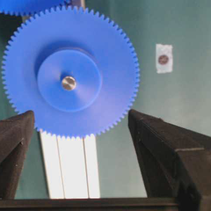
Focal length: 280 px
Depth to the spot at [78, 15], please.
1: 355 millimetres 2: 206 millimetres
2

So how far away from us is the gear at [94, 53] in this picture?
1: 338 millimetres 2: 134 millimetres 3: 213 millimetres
3

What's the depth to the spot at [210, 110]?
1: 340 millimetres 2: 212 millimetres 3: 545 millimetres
1

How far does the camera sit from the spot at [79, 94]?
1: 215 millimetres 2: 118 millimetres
1

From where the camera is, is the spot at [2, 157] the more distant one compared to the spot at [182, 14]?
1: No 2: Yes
1

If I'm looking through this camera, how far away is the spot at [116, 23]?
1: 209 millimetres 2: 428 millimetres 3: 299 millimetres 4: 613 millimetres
3

